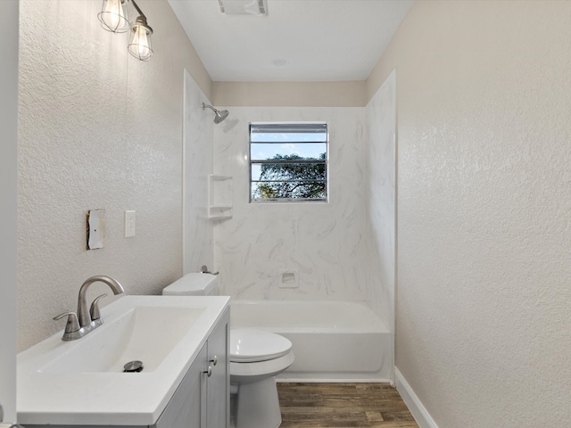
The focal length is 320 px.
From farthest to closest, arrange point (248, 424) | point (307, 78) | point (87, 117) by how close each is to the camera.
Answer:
point (307, 78), point (248, 424), point (87, 117)

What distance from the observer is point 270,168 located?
3145mm

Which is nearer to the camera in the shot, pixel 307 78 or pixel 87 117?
pixel 87 117

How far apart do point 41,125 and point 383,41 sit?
2220mm

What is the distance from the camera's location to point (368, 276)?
9.47ft

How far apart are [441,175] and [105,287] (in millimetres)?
1572

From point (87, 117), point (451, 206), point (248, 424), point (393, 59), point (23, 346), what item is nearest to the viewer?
point (23, 346)

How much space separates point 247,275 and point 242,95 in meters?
1.72

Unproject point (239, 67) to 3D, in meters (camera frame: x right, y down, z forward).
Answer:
(-0.39, -1.26, 2.72)

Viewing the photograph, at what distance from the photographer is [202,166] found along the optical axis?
2582 millimetres

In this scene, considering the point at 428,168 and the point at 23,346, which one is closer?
the point at 23,346

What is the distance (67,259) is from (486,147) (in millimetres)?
1532

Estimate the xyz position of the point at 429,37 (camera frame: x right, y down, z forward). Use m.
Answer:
(0.76, -0.94, 1.67)

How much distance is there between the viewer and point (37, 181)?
0.92 meters

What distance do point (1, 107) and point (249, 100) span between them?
2.81 meters

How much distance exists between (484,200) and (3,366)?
139 cm

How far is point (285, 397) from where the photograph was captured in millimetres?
2076

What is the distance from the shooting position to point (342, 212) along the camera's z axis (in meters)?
3.02

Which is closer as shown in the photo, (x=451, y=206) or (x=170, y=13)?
(x=451, y=206)

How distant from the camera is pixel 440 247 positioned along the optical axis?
1548 mm

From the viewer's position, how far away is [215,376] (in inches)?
45.1

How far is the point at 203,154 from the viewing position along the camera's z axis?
265cm

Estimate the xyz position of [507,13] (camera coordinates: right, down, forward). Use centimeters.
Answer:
(75, -68, 107)
